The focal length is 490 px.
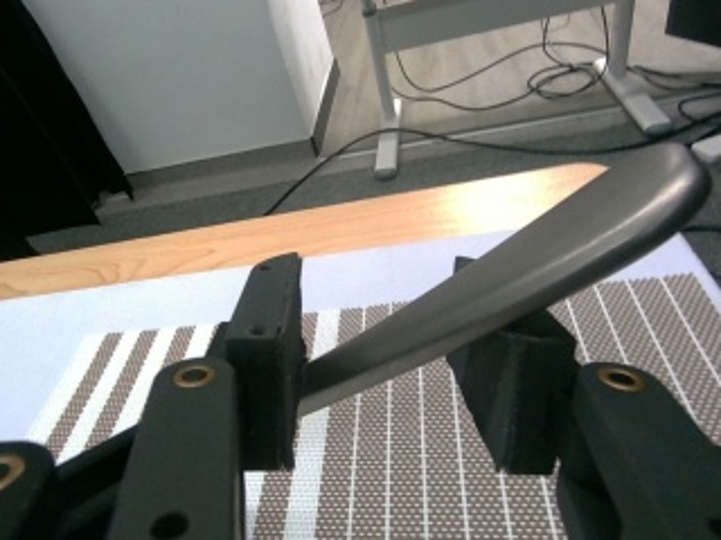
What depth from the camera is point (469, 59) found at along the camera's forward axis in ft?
6.686

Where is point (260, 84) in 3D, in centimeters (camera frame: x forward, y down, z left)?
(160.6, -61.7, 33.4)

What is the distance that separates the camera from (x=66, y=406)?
0.236 metres

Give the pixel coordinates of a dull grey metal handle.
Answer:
(557,248)

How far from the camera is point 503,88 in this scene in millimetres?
1780

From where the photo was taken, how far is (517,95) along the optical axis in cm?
171.9

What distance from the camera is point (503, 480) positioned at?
167mm

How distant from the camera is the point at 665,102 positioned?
150.2 centimetres

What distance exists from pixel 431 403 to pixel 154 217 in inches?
67.82

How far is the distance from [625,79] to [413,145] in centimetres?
67.5

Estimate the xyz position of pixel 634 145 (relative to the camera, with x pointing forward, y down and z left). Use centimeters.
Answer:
(136.7, -34.1, -74.3)

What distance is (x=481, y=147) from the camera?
1541 millimetres

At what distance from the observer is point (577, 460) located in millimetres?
72

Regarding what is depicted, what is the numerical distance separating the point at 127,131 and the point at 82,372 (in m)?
1.735

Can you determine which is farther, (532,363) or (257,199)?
(257,199)

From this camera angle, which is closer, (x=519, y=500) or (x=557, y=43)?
(x=519, y=500)

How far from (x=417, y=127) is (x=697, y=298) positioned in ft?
5.267

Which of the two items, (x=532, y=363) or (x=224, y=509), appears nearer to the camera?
(x=224, y=509)
